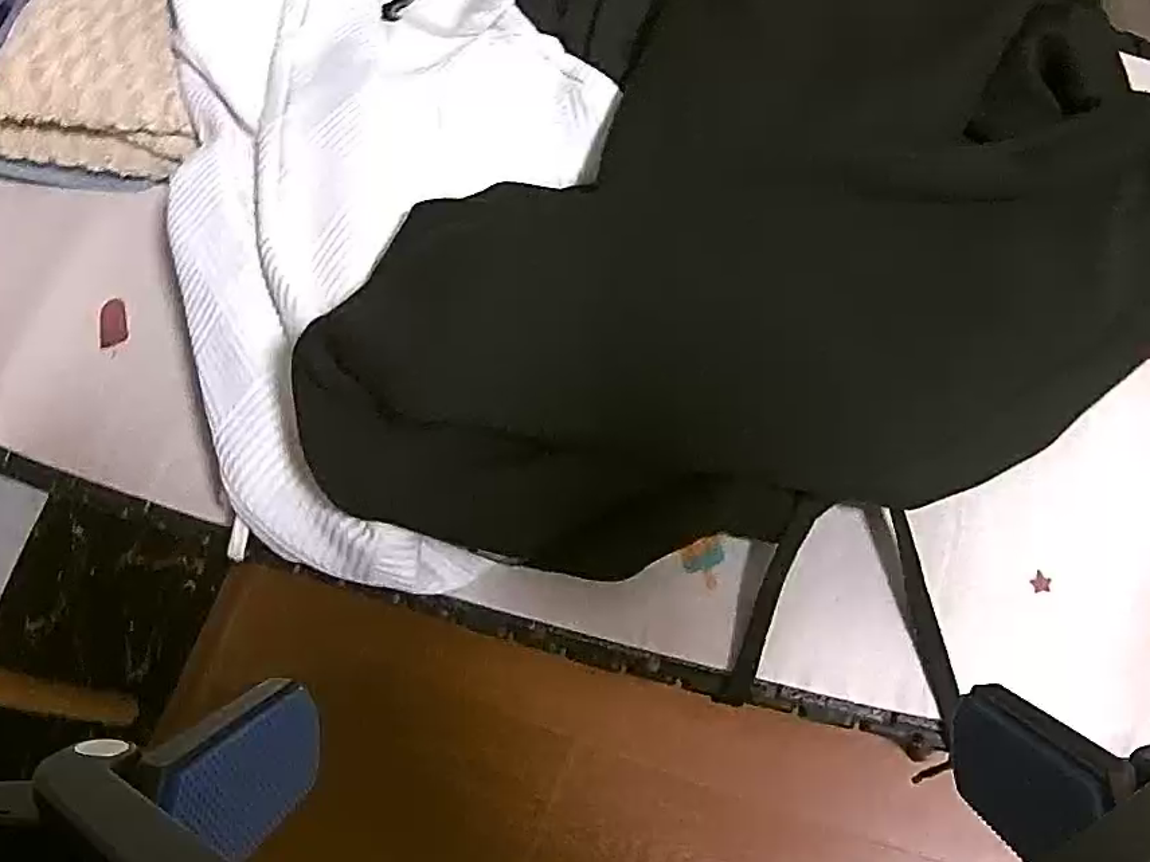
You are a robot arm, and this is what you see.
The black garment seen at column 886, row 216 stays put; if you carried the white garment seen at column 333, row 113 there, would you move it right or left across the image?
right
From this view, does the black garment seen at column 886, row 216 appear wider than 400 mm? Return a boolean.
false
